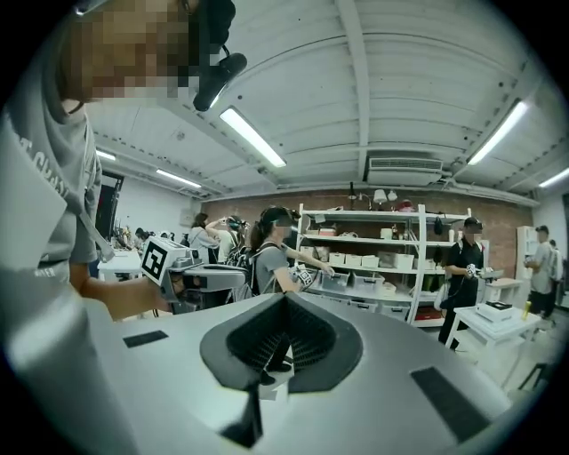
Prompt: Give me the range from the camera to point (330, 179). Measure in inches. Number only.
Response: 104.8

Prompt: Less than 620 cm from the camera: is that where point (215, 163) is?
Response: yes

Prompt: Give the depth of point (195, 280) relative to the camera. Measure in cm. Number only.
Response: 18.0

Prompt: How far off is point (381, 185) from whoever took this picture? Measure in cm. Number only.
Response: 208.3

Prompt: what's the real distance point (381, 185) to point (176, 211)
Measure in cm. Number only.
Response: 611.2

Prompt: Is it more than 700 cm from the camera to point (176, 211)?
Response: no

